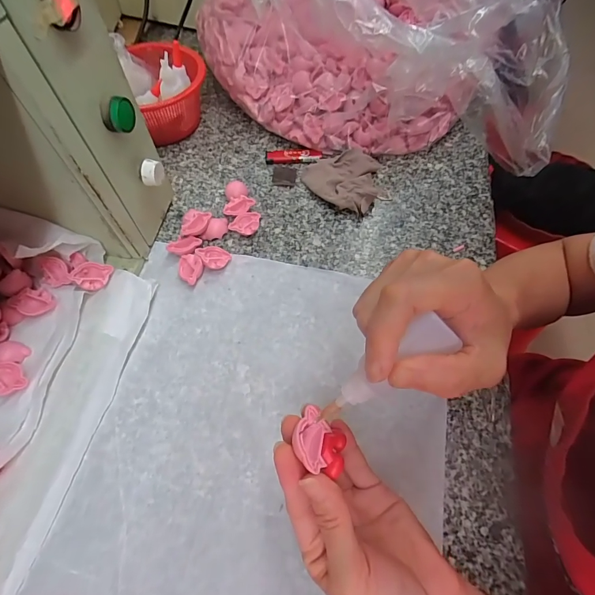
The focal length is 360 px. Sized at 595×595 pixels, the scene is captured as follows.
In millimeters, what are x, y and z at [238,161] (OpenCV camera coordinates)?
(-80, -185, 489)

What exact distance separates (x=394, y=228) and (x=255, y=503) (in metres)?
0.322

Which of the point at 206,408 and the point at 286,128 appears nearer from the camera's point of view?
the point at 206,408

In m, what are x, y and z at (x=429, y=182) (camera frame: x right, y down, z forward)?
(0.171, -0.149, 0.467)

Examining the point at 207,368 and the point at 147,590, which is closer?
the point at 147,590

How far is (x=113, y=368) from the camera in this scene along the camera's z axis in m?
0.342

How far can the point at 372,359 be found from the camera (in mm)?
171

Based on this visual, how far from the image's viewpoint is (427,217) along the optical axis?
1.437 feet

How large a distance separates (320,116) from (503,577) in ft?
1.637

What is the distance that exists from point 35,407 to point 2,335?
8.3cm

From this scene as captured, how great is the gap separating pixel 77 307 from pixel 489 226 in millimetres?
460

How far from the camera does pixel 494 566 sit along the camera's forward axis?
0.269m

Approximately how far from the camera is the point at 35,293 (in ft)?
1.151

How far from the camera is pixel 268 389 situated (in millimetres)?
335

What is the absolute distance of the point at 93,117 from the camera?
0.957ft

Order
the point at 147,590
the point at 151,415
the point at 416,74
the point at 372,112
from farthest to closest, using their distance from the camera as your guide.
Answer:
the point at 372,112, the point at 416,74, the point at 151,415, the point at 147,590

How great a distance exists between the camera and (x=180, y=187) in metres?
0.466

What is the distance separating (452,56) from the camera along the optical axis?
43.1 cm

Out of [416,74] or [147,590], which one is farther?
[416,74]

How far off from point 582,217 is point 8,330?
2.998 feet

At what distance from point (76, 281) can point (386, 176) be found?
382 mm

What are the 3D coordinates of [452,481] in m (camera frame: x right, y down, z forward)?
(0.128, 0.152, 0.297)

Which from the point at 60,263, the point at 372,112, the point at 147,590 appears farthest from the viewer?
the point at 372,112
